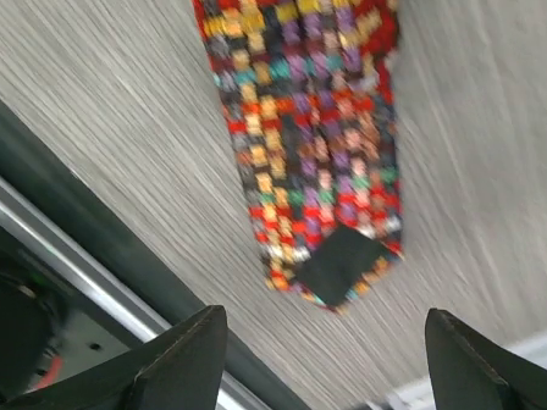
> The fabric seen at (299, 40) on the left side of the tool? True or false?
true
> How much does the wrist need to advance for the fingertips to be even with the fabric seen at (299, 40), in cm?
9.9
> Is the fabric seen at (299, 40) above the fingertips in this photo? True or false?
true
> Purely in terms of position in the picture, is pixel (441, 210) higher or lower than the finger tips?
higher
